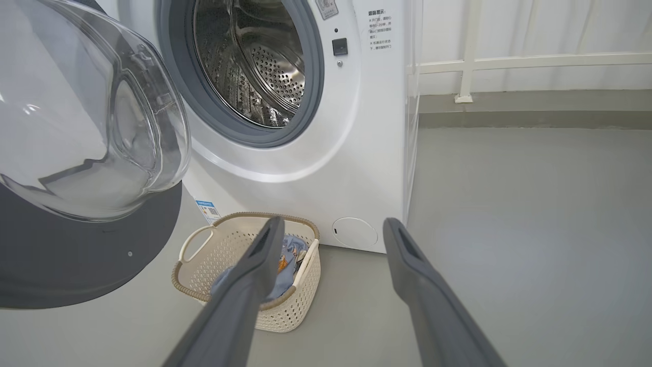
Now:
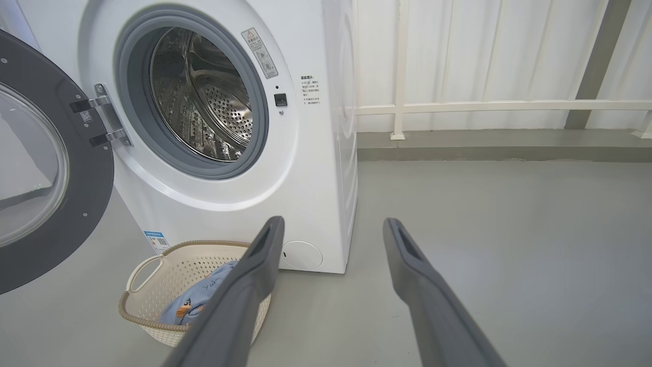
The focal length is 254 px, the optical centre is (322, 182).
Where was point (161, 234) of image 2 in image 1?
[211, 204]
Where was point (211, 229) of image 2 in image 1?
[260, 200]
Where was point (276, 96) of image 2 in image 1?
[334, 42]
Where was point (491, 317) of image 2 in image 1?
[588, 321]
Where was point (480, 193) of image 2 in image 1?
[570, 168]
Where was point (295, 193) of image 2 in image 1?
[352, 164]
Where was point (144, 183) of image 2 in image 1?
[193, 151]
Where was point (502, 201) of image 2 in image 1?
[599, 178]
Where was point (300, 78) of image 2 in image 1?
[368, 14]
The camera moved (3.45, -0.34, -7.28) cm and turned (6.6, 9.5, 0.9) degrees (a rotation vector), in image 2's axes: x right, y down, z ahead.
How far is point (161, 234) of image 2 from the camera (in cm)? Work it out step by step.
In image 1: (211, 204)
Lens distortion: small
With the camera's turn undone = (211, 204) rotated by (-6.6, -9.5, -0.9) degrees = (154, 240)
Disparity in x = 154 - 161 = -7 px, too small to triangulate
Estimated depth ≈ 69.2 cm
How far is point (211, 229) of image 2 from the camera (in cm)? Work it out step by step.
In image 1: (260, 200)
Lens distortion: small
With the camera's turn undone = (260, 200) rotated by (-6.6, -9.5, -0.9) degrees = (212, 233)
Disparity in y = 233 - 229 = 4 px, too small to triangulate
Estimated depth ≈ 63.8 cm
